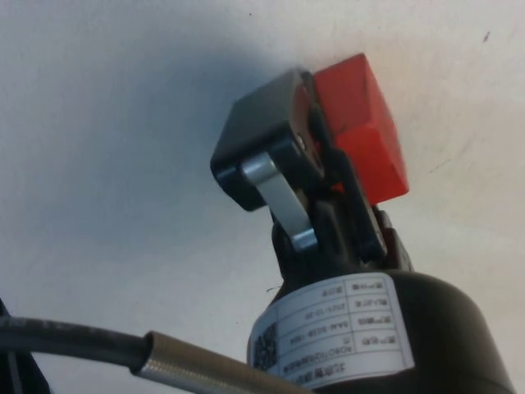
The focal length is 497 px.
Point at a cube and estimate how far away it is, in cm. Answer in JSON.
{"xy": [360, 124], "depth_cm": 20.3}
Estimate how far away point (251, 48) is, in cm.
23.2
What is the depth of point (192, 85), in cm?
24.8
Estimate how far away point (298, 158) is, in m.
0.149
